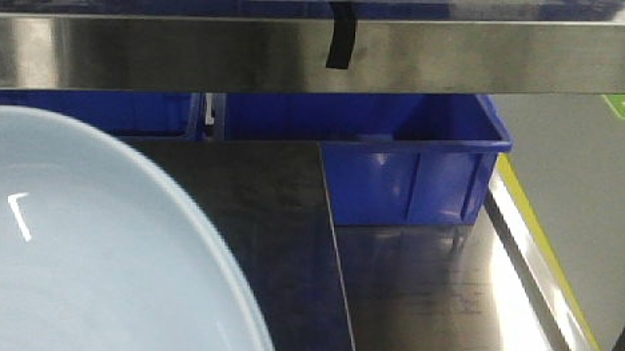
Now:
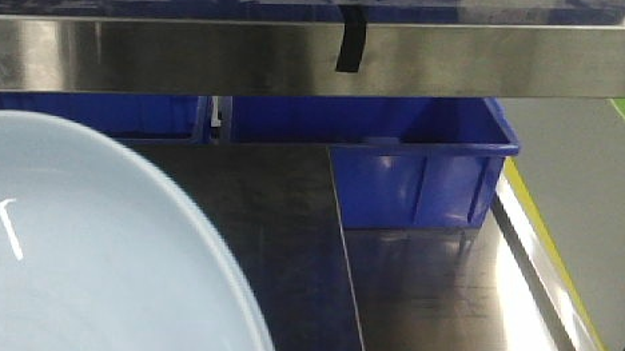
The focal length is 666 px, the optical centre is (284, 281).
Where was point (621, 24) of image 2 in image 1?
[610, 20]
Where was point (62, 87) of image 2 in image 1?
[53, 84]
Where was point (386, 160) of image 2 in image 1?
[380, 157]
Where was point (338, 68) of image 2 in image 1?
[328, 65]
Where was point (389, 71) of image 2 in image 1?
[380, 67]
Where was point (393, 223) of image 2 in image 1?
[387, 220]
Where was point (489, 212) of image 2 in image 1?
[482, 209]
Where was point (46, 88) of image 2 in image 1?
[37, 86]
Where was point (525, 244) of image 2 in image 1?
[518, 242]
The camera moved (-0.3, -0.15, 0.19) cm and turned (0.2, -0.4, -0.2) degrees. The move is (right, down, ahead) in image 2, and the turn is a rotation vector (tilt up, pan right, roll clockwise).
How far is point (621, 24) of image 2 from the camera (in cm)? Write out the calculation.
Same point in image 1: (610, 20)
Lens distortion: small
Without the rotation = (610, 20) rotated by (-0.2, 0.4, 0.2) degrees = (616, 23)
Shift in x = 616 - 621 = -5 px, too small to triangulate
Depth ≈ 52.4 cm
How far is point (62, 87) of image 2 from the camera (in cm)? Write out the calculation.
Same point in image 1: (53, 84)
Lens distortion: small
Without the rotation = (53, 84) rotated by (-0.2, 0.4, 0.2) degrees = (59, 86)
Shift in x = 59 - 62 = -3 px, too small to triangulate
Depth ≈ 52.3 cm
